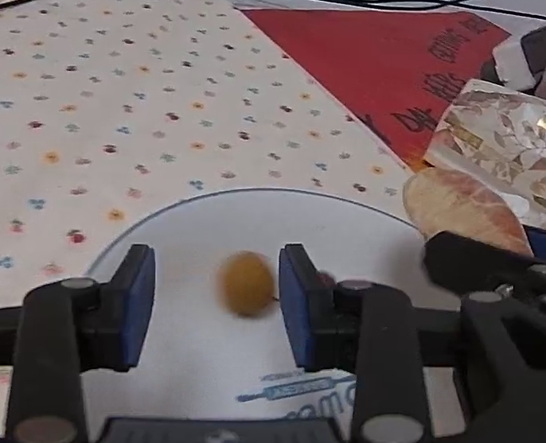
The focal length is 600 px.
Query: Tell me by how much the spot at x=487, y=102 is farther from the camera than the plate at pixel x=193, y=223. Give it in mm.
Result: 137 mm
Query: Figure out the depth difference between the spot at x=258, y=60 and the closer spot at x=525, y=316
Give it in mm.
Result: 359 mm
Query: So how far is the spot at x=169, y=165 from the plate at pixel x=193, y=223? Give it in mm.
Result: 87 mm
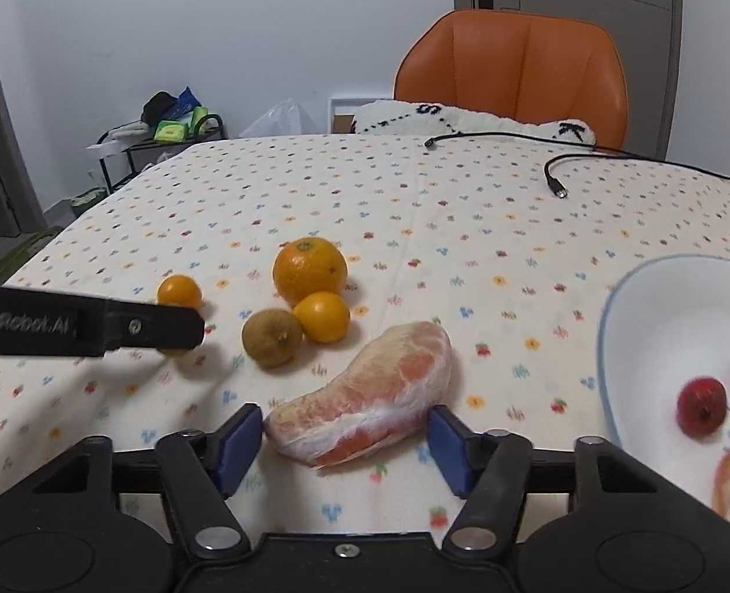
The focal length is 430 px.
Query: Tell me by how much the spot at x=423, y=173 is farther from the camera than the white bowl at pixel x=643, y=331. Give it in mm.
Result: 209 mm
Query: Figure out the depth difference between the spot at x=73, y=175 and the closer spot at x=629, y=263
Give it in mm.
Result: 1868 mm
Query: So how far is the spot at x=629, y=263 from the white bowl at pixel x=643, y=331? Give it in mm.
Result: 103 mm
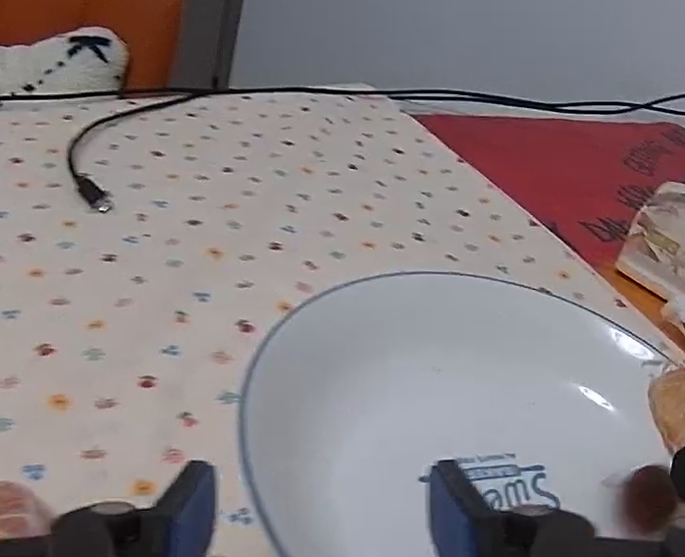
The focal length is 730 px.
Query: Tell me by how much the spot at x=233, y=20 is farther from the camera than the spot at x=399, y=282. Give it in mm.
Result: 1503 mm
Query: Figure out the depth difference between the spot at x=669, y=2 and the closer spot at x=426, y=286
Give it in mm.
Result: 537 mm
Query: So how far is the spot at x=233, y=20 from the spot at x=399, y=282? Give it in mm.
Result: 1677 mm
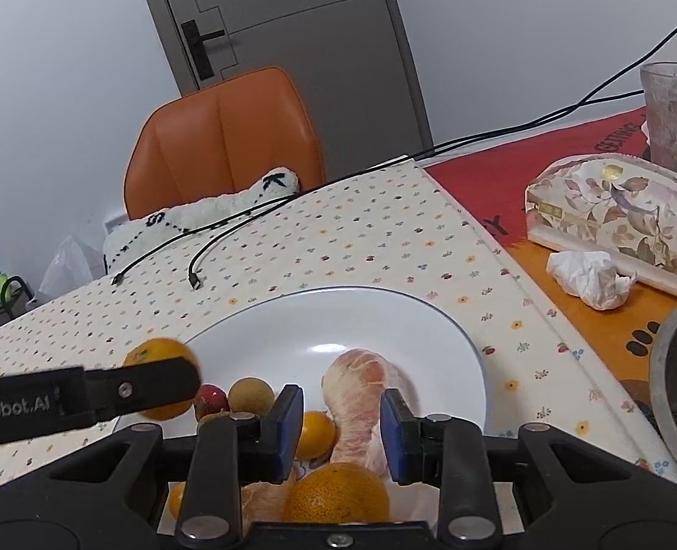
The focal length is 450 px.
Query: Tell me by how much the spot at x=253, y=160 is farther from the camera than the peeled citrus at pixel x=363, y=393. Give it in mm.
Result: 687 mm
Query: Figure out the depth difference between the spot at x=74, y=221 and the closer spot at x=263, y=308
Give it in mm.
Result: 1360 mm
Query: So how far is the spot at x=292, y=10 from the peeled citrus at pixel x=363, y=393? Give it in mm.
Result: 1651 mm
